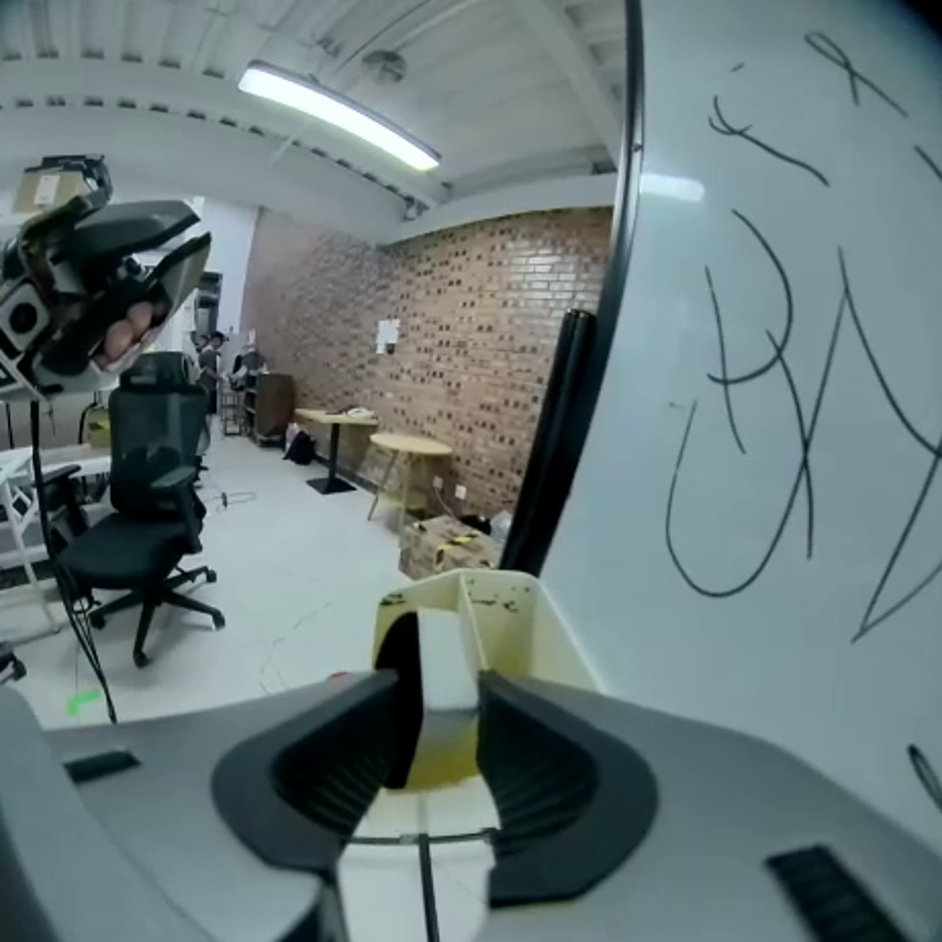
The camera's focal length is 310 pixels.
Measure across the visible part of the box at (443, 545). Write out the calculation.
True span ~ 54.2 cm
Opposite edges: (400, 552), (489, 538)
Span in the image = sqrt((489 - 400)**2 + (552 - 538)**2) = 90 px
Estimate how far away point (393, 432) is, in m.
2.755
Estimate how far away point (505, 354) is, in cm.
188.6
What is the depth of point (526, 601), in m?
0.156
